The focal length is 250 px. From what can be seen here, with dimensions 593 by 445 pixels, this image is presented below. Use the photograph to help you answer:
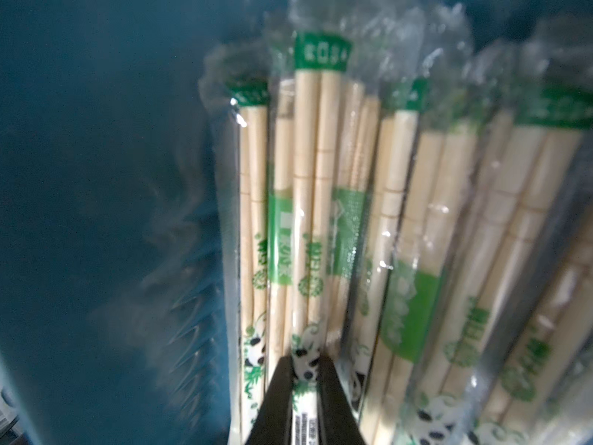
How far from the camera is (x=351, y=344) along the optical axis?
7.9 centimetres

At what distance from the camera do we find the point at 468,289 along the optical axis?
5.9 centimetres

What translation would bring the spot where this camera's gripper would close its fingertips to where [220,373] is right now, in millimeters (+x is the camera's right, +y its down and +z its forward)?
(-41, 19, 30)

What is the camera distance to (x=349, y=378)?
82mm

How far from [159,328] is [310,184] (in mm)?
67

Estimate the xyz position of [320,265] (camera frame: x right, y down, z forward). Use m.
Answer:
(0.007, 0.011, 0.069)

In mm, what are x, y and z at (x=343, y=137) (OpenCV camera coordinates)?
(12, -19, 61)

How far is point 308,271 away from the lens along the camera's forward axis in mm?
71

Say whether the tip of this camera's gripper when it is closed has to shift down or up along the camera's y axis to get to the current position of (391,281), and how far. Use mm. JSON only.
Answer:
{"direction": "up", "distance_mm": 37}

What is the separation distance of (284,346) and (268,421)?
23 mm

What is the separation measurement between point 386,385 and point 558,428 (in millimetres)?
43

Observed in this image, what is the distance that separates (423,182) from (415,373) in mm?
53

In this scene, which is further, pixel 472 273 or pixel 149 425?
pixel 149 425

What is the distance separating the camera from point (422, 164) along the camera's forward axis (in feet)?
0.181

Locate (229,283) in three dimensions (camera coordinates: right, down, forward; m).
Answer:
(-0.026, 0.022, 0.098)

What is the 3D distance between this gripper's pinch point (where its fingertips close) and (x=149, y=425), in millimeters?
65

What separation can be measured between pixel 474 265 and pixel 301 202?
0.143ft

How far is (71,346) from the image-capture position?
0.059m

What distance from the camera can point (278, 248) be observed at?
0.239 feet

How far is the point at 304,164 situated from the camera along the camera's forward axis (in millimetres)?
62

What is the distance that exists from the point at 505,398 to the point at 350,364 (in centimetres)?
4.2

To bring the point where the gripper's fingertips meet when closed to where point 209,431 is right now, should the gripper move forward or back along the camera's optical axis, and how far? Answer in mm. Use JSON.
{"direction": "forward", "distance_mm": 47}

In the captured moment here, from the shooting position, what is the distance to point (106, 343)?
68mm

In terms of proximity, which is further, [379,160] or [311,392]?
[311,392]

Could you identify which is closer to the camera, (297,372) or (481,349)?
(481,349)
